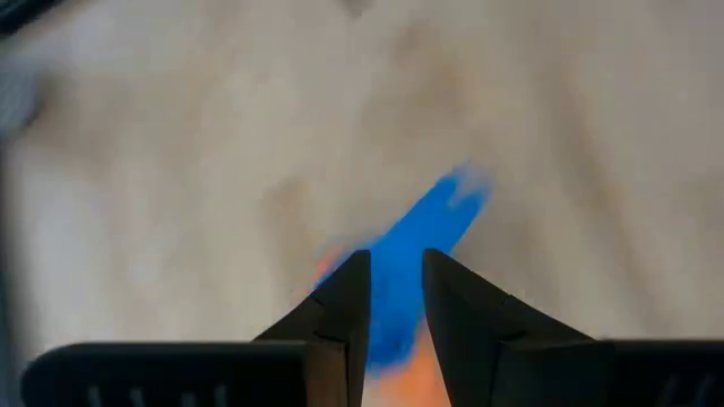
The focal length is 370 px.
> What's the distance to pixel (52, 257) from the camera position?
36.7 centimeters
> Can you tell how far pixel (589, 256) is from the camera?
23.5 centimeters
> how far between pixel (227, 297) and pixel (589, 256)
27.4 centimeters
> In three-dimensional space, how far apart are pixel (480, 156) and pixel (608, 219)?
9.0 centimeters
> Work out whether pixel (457, 305) or pixel (527, 147) is the more distant one.
Pixel (527, 147)
> Checking: how far is pixel (527, 147) from pixel (52, 257)?
45.3 centimeters
> What is the depth value of pixel (608, 219)?
23.3 centimeters
> what is distance of pixel (480, 156) to the camera
25.8 centimeters
